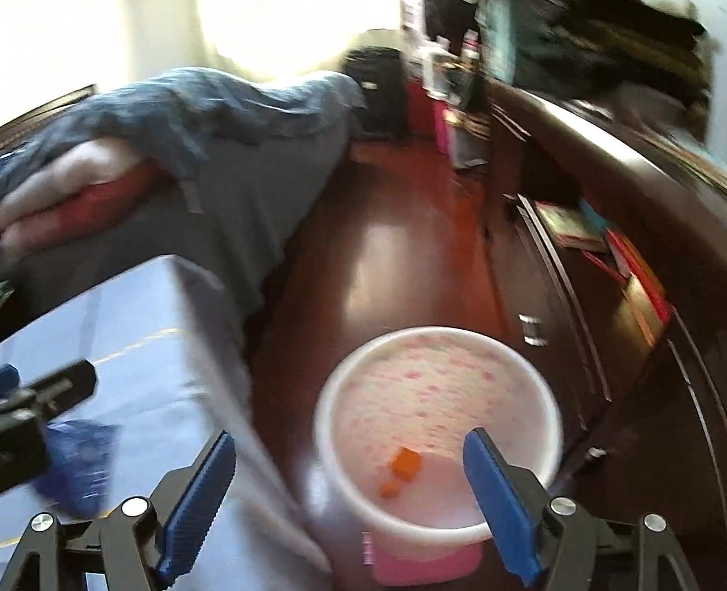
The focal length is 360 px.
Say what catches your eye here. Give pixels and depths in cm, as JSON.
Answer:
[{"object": "dark wooden floor", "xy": [400, 254], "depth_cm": 130.8}]

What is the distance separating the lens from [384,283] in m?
1.177

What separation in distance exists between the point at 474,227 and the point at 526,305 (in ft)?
2.485

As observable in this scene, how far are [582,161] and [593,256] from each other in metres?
0.238

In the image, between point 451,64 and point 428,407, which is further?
point 451,64

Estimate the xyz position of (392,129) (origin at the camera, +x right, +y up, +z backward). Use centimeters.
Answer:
(22.6, 126.1, -247.7)

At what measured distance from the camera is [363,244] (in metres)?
1.367

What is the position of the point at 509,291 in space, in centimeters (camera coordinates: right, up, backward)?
(40.7, 1.8, -93.4)

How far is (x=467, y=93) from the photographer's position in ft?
4.462

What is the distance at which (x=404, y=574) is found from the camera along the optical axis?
39.4cm

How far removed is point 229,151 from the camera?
725mm

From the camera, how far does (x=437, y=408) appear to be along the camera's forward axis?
1.462 ft

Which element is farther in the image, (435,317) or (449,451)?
(435,317)

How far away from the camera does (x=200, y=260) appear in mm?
653

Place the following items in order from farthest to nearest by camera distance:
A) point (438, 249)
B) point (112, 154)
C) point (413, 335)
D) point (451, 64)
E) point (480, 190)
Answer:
point (480, 190) > point (451, 64) > point (438, 249) > point (112, 154) > point (413, 335)

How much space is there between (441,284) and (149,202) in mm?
900

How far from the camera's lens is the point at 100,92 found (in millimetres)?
2029

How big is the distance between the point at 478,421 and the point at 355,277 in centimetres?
83.1
